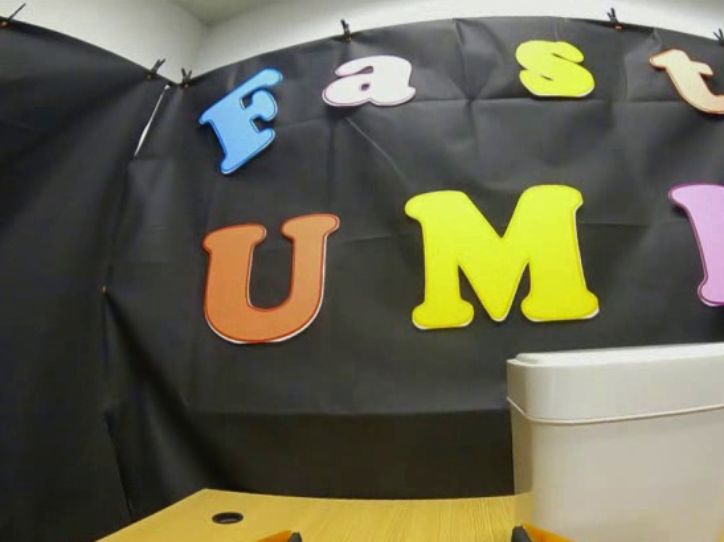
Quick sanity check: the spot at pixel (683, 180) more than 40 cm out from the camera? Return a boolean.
true
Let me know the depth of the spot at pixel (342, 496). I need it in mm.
647 mm
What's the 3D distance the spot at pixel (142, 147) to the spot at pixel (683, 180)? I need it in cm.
127.4 cm
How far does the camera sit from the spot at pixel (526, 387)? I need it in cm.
25.8 cm
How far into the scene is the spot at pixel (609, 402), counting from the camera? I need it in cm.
22.0 cm
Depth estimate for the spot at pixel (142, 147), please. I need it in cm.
97.7 cm
